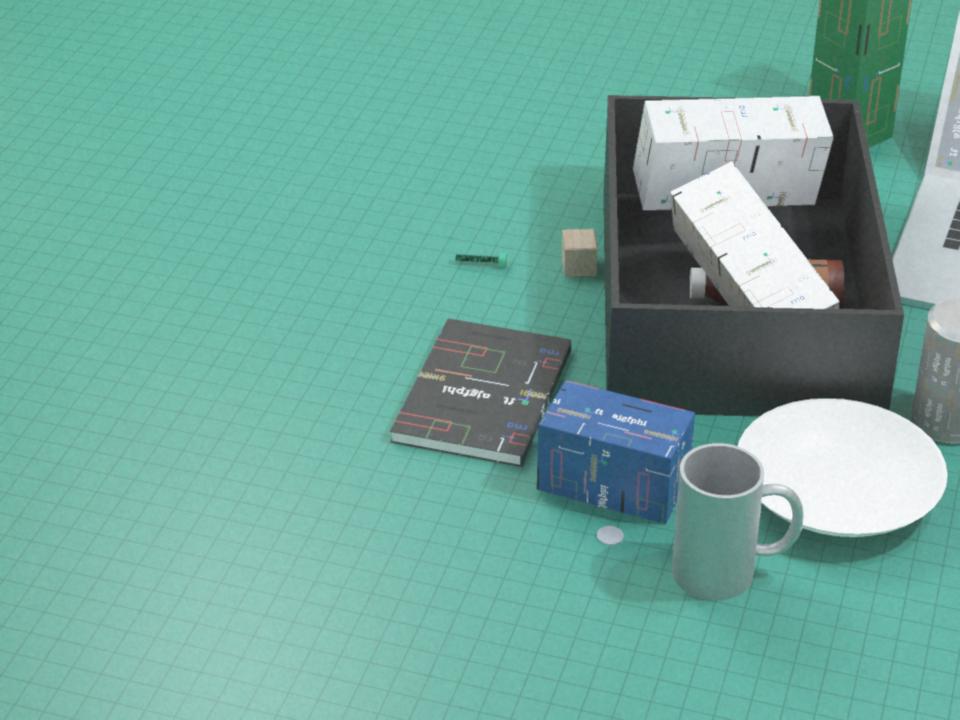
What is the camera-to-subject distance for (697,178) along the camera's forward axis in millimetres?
2023

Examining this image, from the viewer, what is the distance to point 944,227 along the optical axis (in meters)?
2.113

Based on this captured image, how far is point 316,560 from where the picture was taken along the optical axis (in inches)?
67.94

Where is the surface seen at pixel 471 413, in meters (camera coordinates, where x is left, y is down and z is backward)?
(0.008, 0.049, -1.863)

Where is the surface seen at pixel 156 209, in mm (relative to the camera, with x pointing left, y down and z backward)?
(344, -160, -2161)

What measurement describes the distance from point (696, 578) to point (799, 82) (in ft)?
2.908

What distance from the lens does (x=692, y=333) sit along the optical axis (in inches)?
71.94

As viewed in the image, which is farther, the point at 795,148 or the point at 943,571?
the point at 795,148

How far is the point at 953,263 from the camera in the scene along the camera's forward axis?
2.061m

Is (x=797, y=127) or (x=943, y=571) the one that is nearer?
(x=943, y=571)

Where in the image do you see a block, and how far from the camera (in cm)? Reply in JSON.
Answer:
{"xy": [579, 252], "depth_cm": 204.3}

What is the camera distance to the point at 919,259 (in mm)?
2066

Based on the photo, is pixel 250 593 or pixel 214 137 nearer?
pixel 250 593

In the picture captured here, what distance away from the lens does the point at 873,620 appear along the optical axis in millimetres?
1669

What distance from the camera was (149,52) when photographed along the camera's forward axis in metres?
2.436

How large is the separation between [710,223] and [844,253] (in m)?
0.219

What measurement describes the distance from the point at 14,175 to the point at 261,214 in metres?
0.287

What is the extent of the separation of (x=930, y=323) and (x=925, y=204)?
38.2 centimetres
